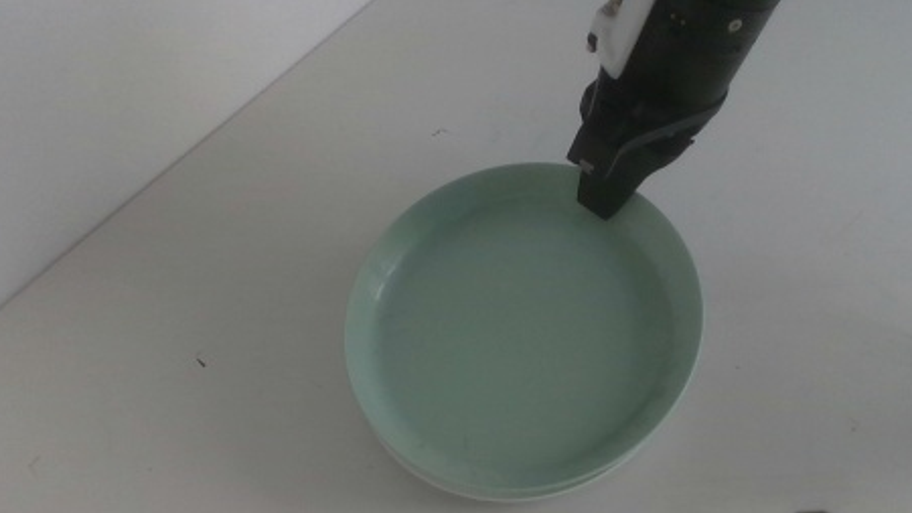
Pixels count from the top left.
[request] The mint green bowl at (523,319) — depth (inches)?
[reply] About 21.5 in
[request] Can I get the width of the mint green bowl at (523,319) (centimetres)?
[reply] About 19.8 cm
